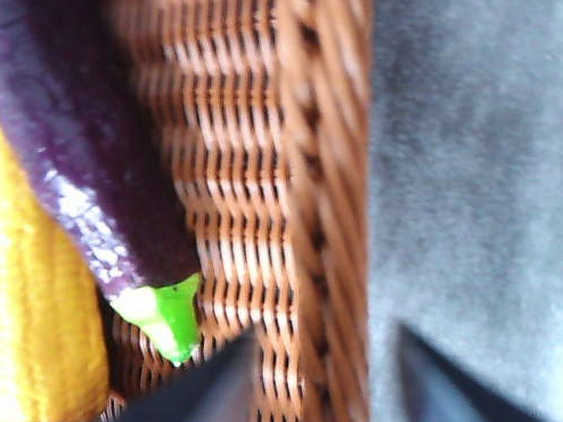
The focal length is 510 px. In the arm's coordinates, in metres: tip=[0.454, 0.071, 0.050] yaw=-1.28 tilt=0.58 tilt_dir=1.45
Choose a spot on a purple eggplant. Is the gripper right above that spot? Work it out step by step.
Purple eggplant: pixel (41, 54)
Going straight down, the gripper lands at: (389, 300)
Offset right in the image: about -0.085 m
Offset up in the image: about 0.072 m
Image right, in the arm's axes = (cos(yaw), sin(yaw)) = (cos(-1.28), sin(-1.28)) = (0.287, -0.958)
Image up, in the arm's axes = (-sin(yaw), cos(yaw)) = (0.958, 0.287)
Move = offset right * image right + offset up * image up = -0.085 * (0.287, -0.958) + 0.072 * (0.958, 0.287) = (0.045, 0.102) m
Target = tip + move = (0.454, 0.071) + (0.045, 0.102) = (0.499, 0.173) m
Length of the move = sqrt(0.045^2 + 0.102^2) = 0.111 m
Lined up (within 0.02 m)? 0.111 >= 0.02, so no
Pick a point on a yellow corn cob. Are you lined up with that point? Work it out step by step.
Yellow corn cob: pixel (35, 356)
Going straight down, the gripper lands at: (389, 300)
Offset right in the image: about -0.106 m
Offset up in the image: about -0.024 m
Image right, in the arm's axes = (cos(yaw), sin(yaw)) = (cos(-1.28), sin(-1.28)) = (0.287, -0.958)
Image up, in the arm's axes = (-sin(yaw), cos(yaw)) = (0.958, 0.287)
Move = offset right * image right + offset up * image up = -0.106 * (0.287, -0.958) + (-0.024) * (0.958, 0.287) = (-0.053, 0.095) m
Target = tip + move = (0.454, 0.071) + (-0.053, 0.095) = (0.401, 0.166) m
Length of the move = sqrt((-0.053)^2 + 0.095^2) = 0.109 m
Lined up (within 0.02 m)? 0.109 >= 0.02, so no
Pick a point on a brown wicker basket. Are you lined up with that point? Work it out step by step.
Brown wicker basket: pixel (249, 51)
Going straight down, the gripper lands at: (389, 300)
Offset right in the image: about -0.036 m
Offset up in the image: about 0.075 m
Image right, in the arm's axes = (cos(yaw), sin(yaw)) = (cos(-1.28), sin(-1.28)) = (0.287, -0.958)
Image up, in the arm's axes = (-sin(yaw), cos(yaw)) = (0.958, 0.287)
Move = offset right * image right + offset up * image up = -0.036 * (0.287, -0.958) + 0.075 * (0.958, 0.287) = (0.062, 0.056) m
Target = tip + move = (0.454, 0.071) + (0.062, 0.056) = (0.516, 0.127) m
Length of the move = sqrt(0.062^2 + 0.056^2) = 0.084 m
Lined up (within 0.02 m)? 0.084 >= 0.02, so no
